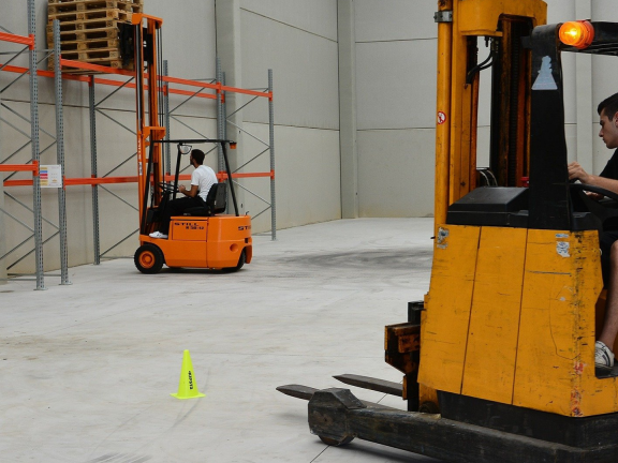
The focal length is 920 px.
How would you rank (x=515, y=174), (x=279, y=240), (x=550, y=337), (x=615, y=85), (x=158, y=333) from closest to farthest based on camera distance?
(x=550, y=337) → (x=515, y=174) → (x=158, y=333) → (x=279, y=240) → (x=615, y=85)

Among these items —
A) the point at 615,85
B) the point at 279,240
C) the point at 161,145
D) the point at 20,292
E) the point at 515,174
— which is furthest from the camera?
the point at 615,85

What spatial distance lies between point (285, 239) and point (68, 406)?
530 inches

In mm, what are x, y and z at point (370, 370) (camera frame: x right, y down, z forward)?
(458, 1030, 6790)

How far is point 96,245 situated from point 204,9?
21.6ft

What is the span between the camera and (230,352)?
7.60 m

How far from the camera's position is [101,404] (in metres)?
6.01

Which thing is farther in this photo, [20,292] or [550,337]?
[20,292]

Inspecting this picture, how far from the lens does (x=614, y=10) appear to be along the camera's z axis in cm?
2423

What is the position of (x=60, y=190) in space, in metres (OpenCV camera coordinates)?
(-3.27, -0.54, 12.20)

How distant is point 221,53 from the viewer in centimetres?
1963

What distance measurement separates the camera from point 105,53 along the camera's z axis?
13727 mm

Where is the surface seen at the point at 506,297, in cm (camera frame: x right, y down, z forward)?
(87, 29, 402)

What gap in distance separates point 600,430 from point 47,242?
11327mm

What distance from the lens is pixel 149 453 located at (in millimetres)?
4949

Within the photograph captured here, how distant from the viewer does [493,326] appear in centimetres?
408

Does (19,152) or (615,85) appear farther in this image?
(615,85)

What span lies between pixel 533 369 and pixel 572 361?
0.64 feet

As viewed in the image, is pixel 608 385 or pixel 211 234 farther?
pixel 211 234

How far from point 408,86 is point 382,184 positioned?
290 cm

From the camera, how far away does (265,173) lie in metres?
19.7

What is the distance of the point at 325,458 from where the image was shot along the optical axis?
15.7 ft

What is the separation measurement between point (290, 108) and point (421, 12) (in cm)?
560
